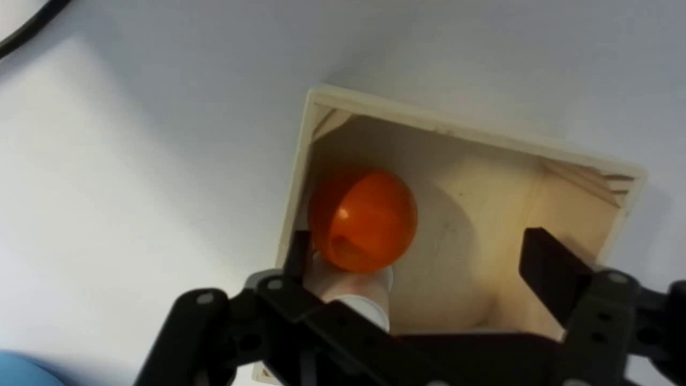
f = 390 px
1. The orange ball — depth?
164mm or so.
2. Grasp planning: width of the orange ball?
It measures about 48mm.
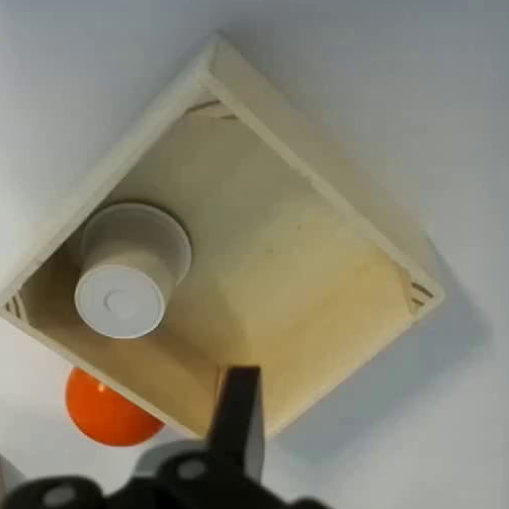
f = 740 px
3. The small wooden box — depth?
358mm or so.
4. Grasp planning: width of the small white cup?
It measures about 44mm.
